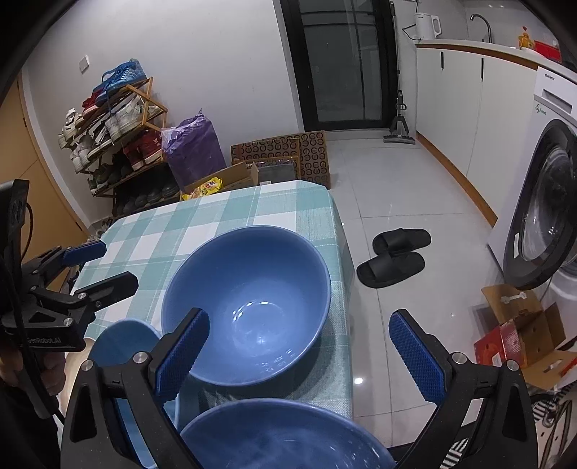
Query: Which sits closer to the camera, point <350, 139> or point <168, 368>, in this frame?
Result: point <168, 368>
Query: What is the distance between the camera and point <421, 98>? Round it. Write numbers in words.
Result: one hundred twenty-one centimetres
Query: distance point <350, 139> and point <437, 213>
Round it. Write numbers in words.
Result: one hundred three centimetres
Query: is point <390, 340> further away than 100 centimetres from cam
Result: no
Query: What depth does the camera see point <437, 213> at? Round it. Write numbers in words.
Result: ninety-five centimetres
